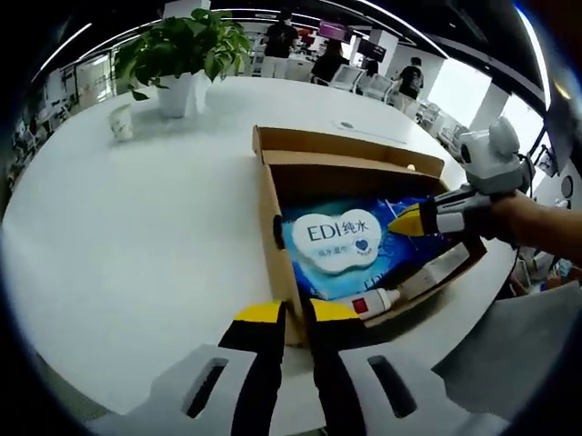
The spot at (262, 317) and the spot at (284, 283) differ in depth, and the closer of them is the spot at (262, 317).
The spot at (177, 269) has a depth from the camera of 0.18 m.
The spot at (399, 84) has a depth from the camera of 2.58 m.
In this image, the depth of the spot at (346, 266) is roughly 0.19 m.
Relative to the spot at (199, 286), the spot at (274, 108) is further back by 0.33 m.
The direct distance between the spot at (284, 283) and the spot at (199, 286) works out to 0.11 m.
